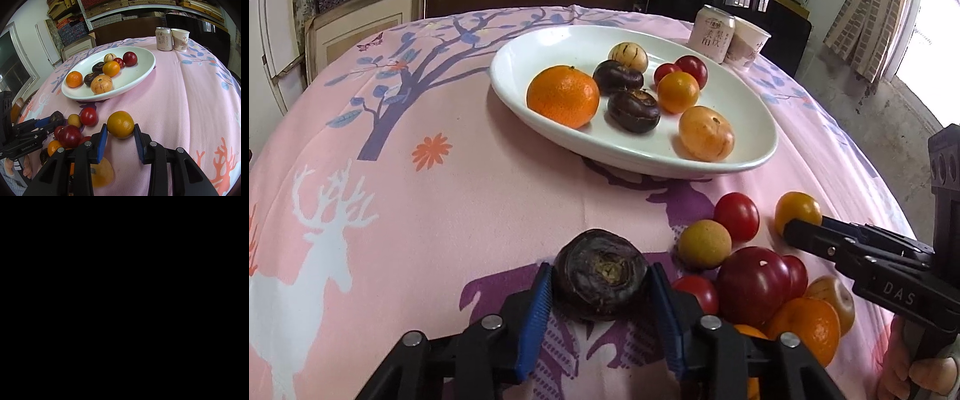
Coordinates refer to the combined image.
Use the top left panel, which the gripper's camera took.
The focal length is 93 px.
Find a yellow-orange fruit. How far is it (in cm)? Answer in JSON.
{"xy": [120, 124], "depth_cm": 10.7}
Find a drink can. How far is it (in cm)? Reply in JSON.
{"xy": [164, 39], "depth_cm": 24.1}
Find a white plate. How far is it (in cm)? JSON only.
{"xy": [135, 81], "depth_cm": 14.2}
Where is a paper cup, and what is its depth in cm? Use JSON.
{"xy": [180, 39], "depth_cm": 21.5}
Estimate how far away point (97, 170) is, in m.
0.078
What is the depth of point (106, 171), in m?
0.079
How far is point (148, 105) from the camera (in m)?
0.151
